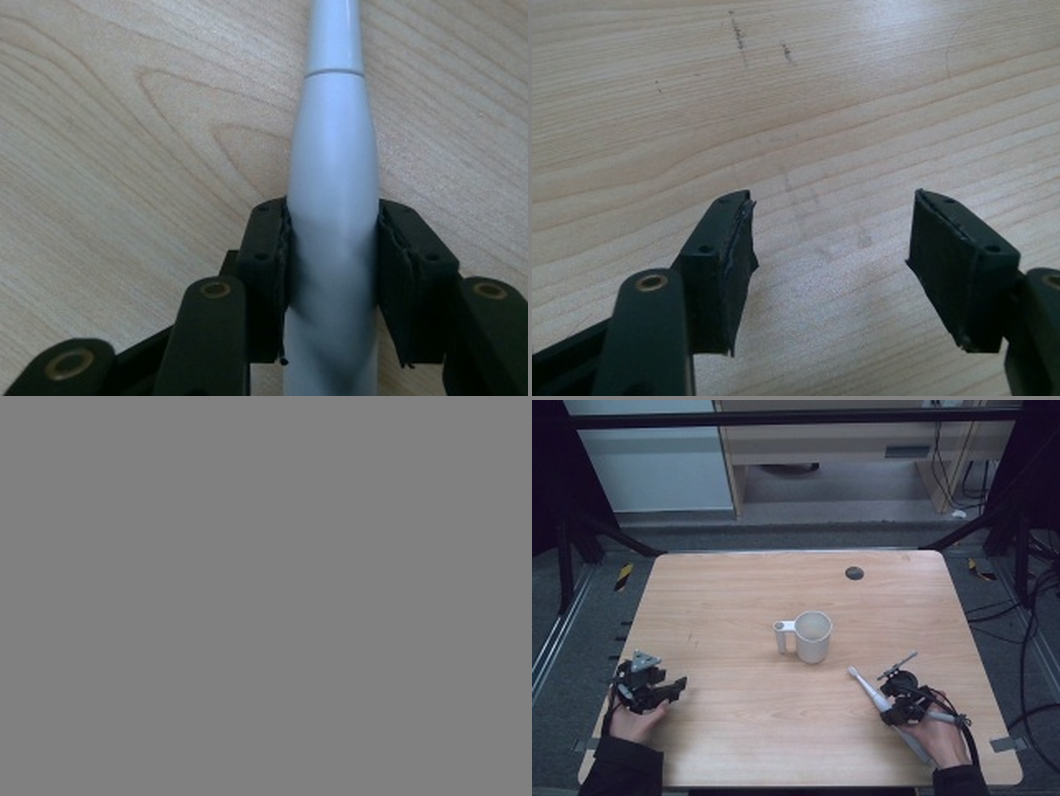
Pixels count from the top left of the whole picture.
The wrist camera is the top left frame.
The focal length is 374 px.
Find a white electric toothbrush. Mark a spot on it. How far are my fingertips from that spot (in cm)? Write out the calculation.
Where the fingertips would meet: at (328, 227), depth ≈ 11.2 cm
White electric toothbrush: at (331, 180), depth ≈ 8.1 cm
Forward = object depth − fingertip depth = 8.1 − 11.2 = -3.1 cm
Right of the fingertips ≈ -0.2 cm
Down from the fingertips ≈ -1.2 cm
Distance = √(forward² + right² + down²) = √((-3.1)² + (-0.2)² + (-1.2)²) = 3.3 cm
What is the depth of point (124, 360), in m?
0.062
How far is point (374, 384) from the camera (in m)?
0.087
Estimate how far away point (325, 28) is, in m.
0.083
